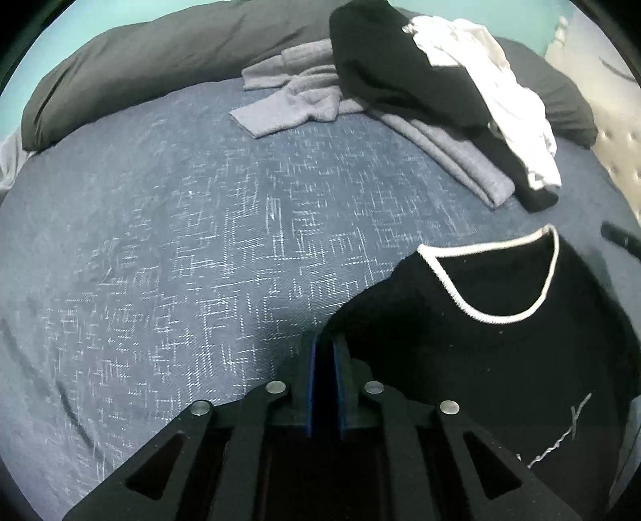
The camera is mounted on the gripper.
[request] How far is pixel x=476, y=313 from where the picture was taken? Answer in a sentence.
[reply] The depth of pixel x=476, y=313 is 4.8 inches.
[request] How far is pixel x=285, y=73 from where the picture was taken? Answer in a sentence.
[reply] The depth of pixel x=285, y=73 is 11.1 inches.
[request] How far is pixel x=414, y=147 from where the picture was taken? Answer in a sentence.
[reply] The depth of pixel x=414, y=147 is 9.3 inches.
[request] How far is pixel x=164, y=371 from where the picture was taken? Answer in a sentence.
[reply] The depth of pixel x=164, y=371 is 4.4 inches.
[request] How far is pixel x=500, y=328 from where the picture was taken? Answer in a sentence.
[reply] The depth of pixel x=500, y=328 is 4.7 inches.
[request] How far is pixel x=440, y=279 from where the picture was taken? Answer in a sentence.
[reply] The depth of pixel x=440, y=279 is 4.9 inches.
